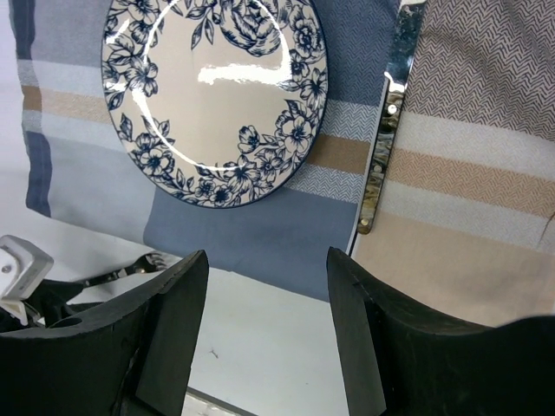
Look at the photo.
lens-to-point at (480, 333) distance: 4 cm
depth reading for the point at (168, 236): 36 cm
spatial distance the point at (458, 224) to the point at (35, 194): 47 cm
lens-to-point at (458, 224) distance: 26 cm
